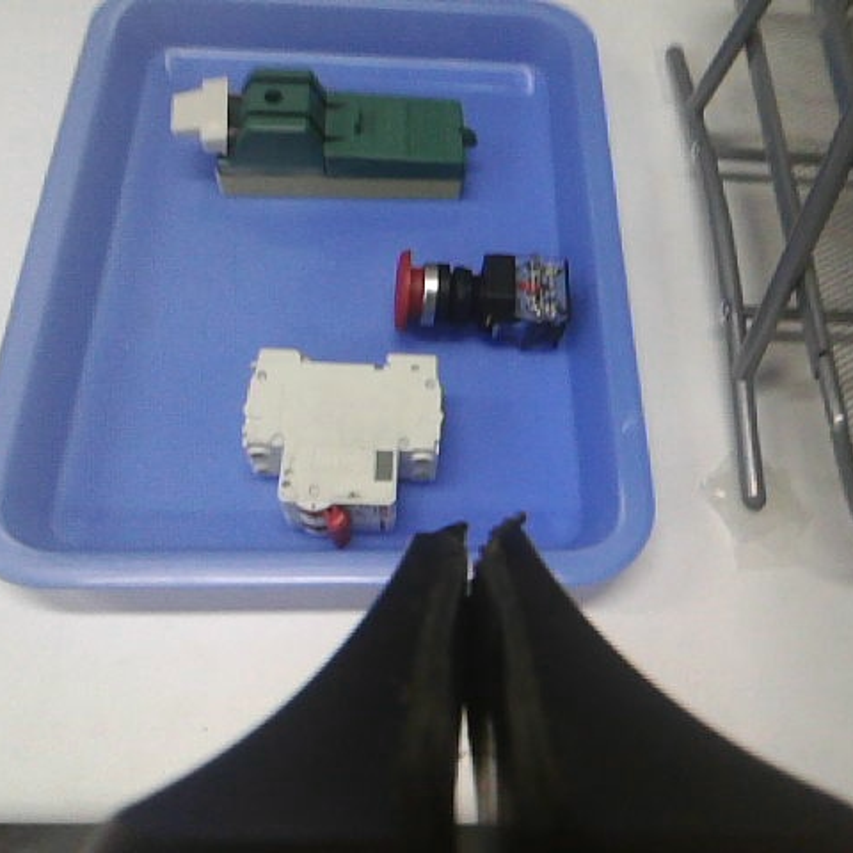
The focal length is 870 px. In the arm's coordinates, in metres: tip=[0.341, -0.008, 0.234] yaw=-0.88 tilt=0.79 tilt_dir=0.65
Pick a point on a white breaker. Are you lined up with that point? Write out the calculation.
White breaker: pixel (349, 443)
Where the gripper would land if lowered straight down: (409, 741)
Gap right in the image ≈ -0.029 m
Gap up in the image ≈ 0.103 m
Image right, in the arm's axes = (cos(yaw), sin(yaw)) = (cos(-0.88), sin(-0.88)) = (0.637, -0.771)
Image up, in the arm's axes = (-sin(yaw), cos(yaw)) = (0.771, 0.637)
Move = gap right × image right + gap up × image up = -0.029 × (0.637, -0.771) + 0.103 × (0.771, 0.637) = (0.061, 0.088) m
Target = tip + move = (0.341, -0.008) + (0.061, 0.088) = (0.402, 0.080) m
Length of the move = √(0.061² + 0.088²) = 0.107 m
Lined up (within 0.02 m)? 0.107 ≥ 0.02, so no
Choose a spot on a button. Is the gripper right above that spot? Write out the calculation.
Button: pixel (484, 294)
Where the gripper would land if lowered straight down: (409, 741)
Gap right in the image ≈ 0.023 m
Gap up in the image ≈ 0.180 m
Image right, in the arm's axes = (cos(yaw), sin(yaw)) = (cos(-0.88), sin(-0.88)) = (0.637, -0.771)
Image up, in the arm's axes = (-sin(yaw), cos(yaw)) = (0.771, 0.637)
Move = gap right × image right + gap up × image up = 0.023 × (0.637, -0.771) + 0.180 × (0.771, 0.637) = (0.153, 0.097) m
Target = tip + move = (0.341, -0.008) + (0.153, 0.097) = (0.494, 0.089) m
Length of the move = √(0.153² + 0.097²) = 0.181 m
Lined up (within 0.02 m)? 0.181 ≥ 0.02, so no
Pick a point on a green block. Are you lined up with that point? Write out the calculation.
Green block: pixel (349, 132)
Where the gripper would land if lowered straight down: (409, 741)
Gap right in the image ≈ -0.042 m
Gap up in the image ≈ 0.263 m
Image right, in the arm's axes = (cos(yaw), sin(yaw)) = (cos(-0.88), sin(-0.88)) = (0.637, -0.771)
Image up, in the arm's axes = (-sin(yaw), cos(yaw)) = (0.771, 0.637)
Move = gap right × image right + gap up × image up = -0.042 × (0.637, -0.771) + 0.263 × (0.771, 0.637) = (0.176, 0.200) m
Target = tip + move = (0.341, -0.008) + (0.176, 0.200) = (0.517, 0.192) m
Length of the move = √(0.176² + 0.200²) = 0.266 m
Lined up (within 0.02 m)? 0.266 ≥ 0.02, so no
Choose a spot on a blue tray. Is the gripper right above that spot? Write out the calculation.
Blue tray: pixel (111, 320)
Where the gripper would land if lowered straight down: (409, 741)
Gap right in the image ≈ -0.137 m
Gap up in the image ≈ 0.165 m
Image right, in the arm's axes = (cos(yaw), sin(yaw)) = (cos(-0.88), sin(-0.88)) = (0.637, -0.771)
Image up, in the arm's axes = (-sin(yaw), cos(yaw)) = (0.771, 0.637)
Move = gap right × image right + gap up × image up = -0.137 × (0.637, -0.771) + 0.165 × (0.771, 0.637) = (0.040, 0.211) m
Target = tip + move = (0.341, -0.008) + (0.040, 0.211) = (0.381, 0.203) m
Length of the move = √(0.040² + 0.211²) = 0.215 m
Lined up (within 0.02 m)? 0.215 ≥ 0.02, so no
